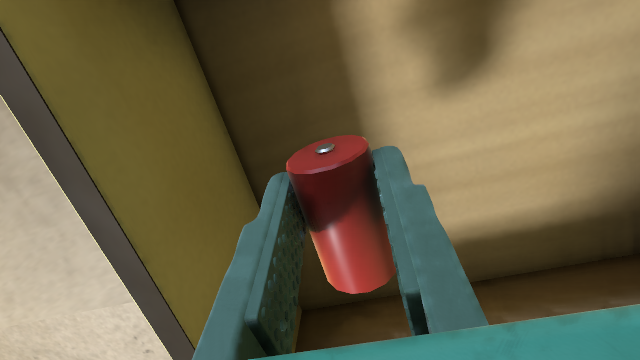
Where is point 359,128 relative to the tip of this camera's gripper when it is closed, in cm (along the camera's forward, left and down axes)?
(7.0, -1.8, -2.9)

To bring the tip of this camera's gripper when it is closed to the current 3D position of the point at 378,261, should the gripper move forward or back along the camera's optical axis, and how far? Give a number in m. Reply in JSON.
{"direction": "back", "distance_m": 0.020}

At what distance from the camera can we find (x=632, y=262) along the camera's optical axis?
0.23 m

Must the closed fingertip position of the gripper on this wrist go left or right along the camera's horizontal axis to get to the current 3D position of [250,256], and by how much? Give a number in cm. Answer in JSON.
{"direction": "left", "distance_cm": 2.8}

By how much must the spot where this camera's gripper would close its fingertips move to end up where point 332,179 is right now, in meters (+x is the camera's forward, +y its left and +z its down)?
(-0.037, 0.004, 0.005)

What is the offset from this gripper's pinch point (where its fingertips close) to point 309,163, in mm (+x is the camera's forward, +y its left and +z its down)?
(-31, 12, 0)

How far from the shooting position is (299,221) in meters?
0.12

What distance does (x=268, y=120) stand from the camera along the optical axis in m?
0.22

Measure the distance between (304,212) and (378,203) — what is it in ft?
0.09

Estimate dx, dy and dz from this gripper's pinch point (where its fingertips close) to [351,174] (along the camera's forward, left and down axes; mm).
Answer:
(-36, -3, 4)

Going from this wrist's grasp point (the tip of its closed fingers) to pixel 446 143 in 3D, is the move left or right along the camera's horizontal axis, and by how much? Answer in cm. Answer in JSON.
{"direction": "right", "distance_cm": 7.7}

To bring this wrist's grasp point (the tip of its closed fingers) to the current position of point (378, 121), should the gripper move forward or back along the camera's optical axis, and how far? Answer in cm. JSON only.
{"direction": "forward", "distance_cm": 6.7}

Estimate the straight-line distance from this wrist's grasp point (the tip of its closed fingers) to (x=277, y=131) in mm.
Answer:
88

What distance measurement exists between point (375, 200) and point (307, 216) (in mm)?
27

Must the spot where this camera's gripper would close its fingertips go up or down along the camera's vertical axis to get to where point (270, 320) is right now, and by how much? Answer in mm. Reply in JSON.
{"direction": "down", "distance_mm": 40}

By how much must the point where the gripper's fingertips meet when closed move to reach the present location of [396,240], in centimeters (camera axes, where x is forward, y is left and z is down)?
(-6.6, -1.1, 2.1)

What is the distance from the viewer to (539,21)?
0.601ft

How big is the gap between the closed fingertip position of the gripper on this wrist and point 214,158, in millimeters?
89

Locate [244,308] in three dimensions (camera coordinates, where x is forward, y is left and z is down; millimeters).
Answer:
(75, 18, 30)

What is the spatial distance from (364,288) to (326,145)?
0.195 ft
